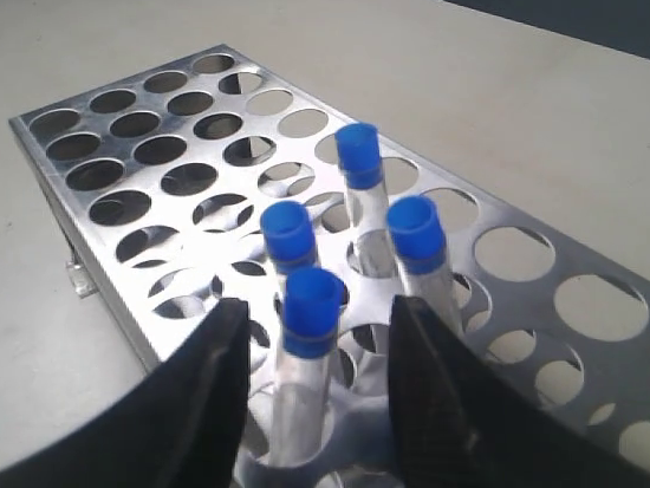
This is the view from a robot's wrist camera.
Prompt: teleop check: sideways distance from claw to the blue-capped tube @ (417, 235)? In centimetres, please. Digits only. Count right as positive.
Response: +2.1

Prompt: Which vertical adjustment, up or down in the camera picture, aims the jaws straight at the blue-capped tube @ (417, 235)?
Response: up

Prompt: How far back from the lens is the blue-capped tube @ (417, 235)? In centimetres, please. Digits only.
Response: 12.3

